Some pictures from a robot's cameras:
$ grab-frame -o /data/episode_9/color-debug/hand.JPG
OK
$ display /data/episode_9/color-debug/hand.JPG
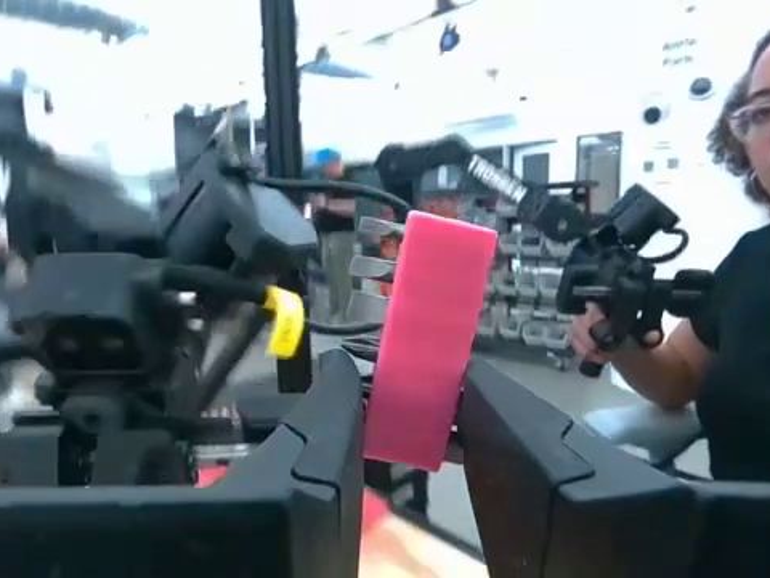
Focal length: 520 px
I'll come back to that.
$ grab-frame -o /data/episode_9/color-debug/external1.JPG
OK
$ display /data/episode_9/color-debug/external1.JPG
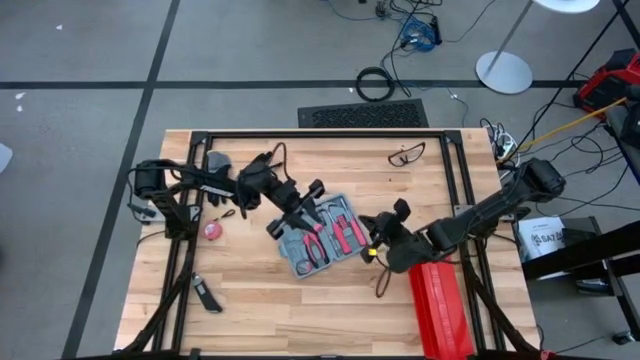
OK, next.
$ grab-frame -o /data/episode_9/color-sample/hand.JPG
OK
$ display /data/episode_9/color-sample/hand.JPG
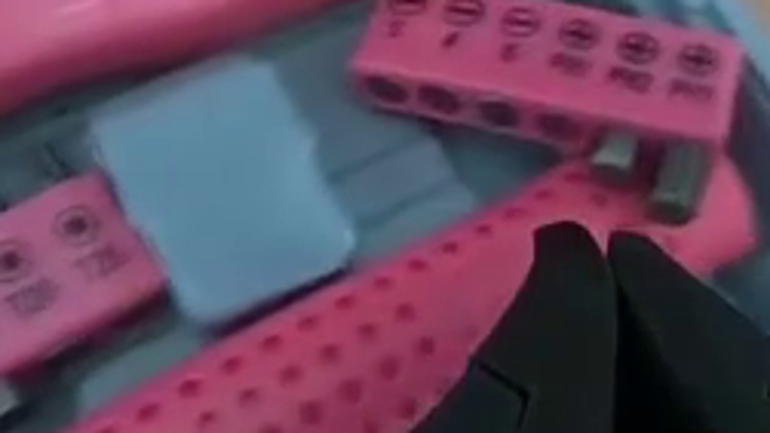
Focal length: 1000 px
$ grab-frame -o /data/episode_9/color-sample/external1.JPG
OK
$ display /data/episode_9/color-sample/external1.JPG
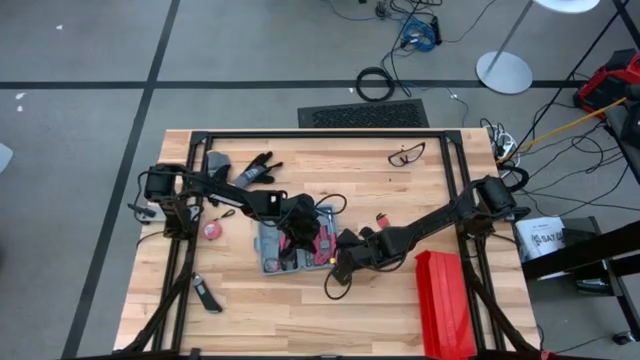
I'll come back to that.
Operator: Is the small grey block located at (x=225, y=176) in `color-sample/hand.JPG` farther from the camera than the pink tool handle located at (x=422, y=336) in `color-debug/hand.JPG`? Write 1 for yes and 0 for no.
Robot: 1
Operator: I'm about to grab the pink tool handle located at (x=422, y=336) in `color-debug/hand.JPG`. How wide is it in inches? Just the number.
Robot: 0.7
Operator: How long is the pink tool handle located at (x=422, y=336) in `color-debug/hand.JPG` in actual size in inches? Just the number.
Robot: 1.9
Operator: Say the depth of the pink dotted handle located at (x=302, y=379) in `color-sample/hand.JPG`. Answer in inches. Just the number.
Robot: 4.5
